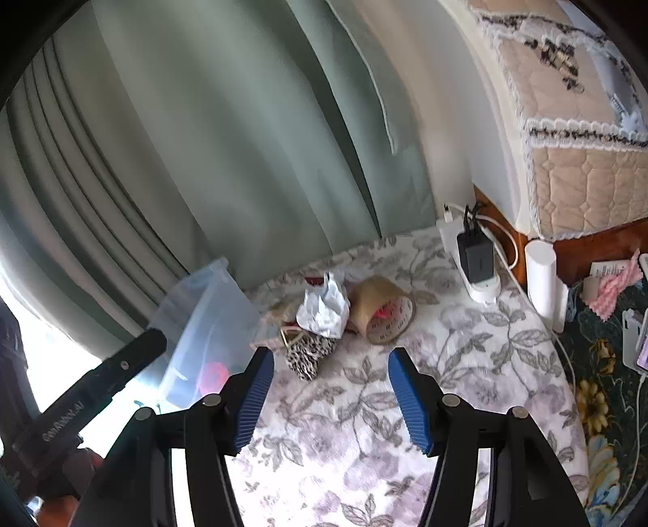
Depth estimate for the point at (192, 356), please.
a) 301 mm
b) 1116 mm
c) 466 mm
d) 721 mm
a
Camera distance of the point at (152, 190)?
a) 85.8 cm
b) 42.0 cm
b
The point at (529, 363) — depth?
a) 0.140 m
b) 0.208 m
b
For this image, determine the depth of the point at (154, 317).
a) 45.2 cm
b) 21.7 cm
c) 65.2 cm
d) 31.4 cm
a
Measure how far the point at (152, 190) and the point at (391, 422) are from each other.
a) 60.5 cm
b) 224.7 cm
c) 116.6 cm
a
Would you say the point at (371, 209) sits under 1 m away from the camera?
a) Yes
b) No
a
